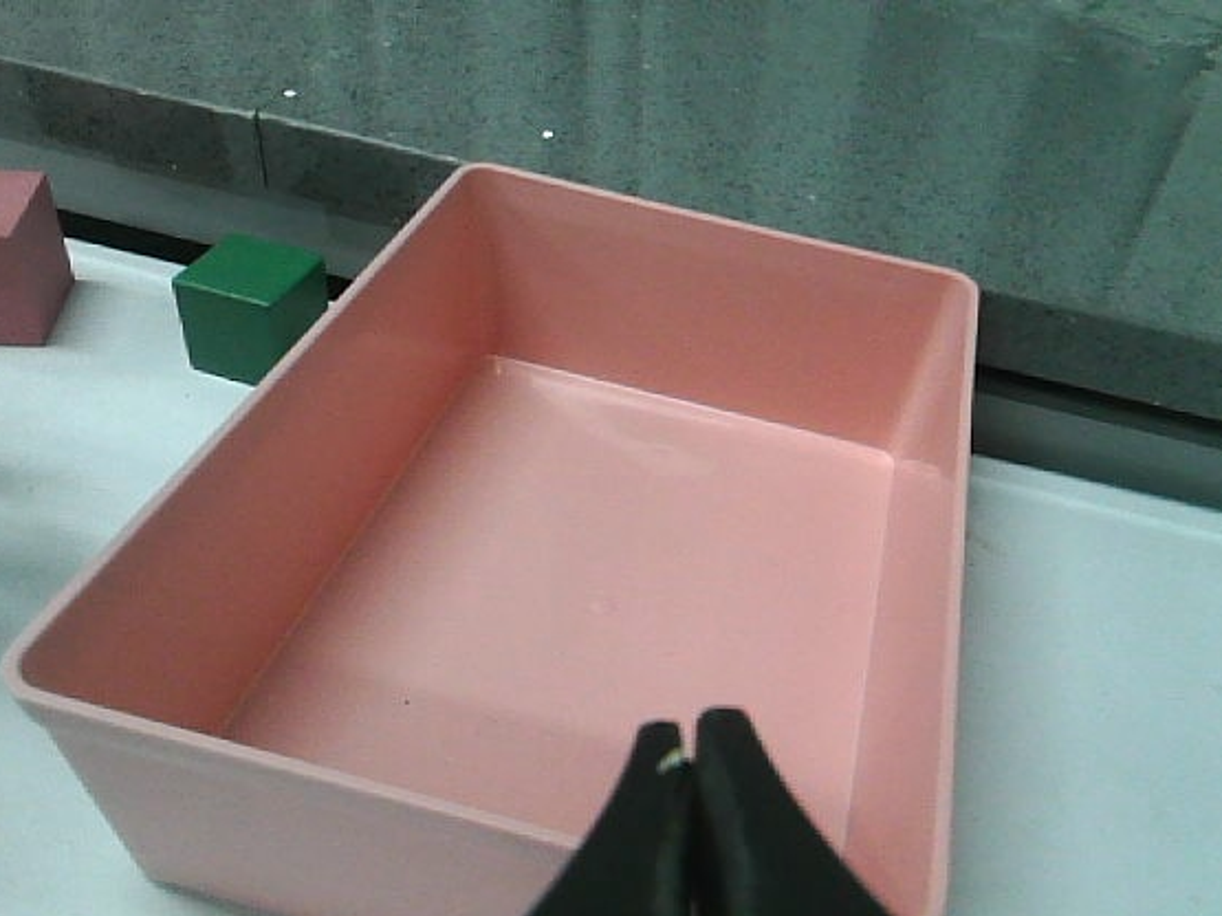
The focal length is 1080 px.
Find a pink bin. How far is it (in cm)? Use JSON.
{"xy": [611, 463], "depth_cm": 50.8}
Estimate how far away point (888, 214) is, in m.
0.539
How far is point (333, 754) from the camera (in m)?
0.373
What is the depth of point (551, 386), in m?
0.546
